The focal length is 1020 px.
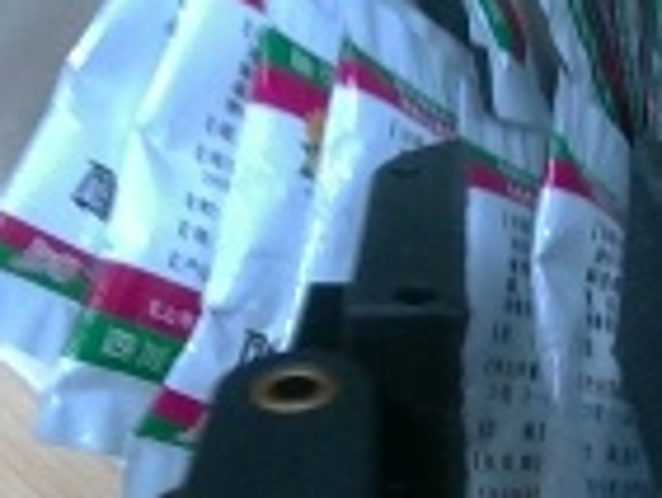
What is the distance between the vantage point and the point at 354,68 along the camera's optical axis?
0.14 metres

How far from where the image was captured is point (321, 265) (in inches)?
5.10

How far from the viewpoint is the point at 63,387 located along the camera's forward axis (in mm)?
137

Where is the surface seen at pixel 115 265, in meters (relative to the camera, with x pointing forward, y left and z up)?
(0.141, 0.028, -0.002)

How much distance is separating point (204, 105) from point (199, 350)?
37 millimetres

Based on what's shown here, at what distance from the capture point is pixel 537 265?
0.358 feet

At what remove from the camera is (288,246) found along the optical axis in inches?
5.61

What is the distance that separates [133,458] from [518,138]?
66 millimetres

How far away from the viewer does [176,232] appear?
145mm

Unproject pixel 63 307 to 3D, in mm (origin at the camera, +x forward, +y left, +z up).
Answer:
(148, 37, -8)

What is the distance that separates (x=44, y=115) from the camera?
0.16 metres

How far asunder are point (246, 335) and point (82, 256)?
2.7 cm

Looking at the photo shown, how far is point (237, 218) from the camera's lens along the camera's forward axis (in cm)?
14.4

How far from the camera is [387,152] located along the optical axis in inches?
5.37

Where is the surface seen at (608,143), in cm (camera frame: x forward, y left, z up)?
(14.2, -4.0, 1.5)

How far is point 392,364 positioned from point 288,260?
66 mm

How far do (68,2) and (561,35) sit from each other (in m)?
0.07
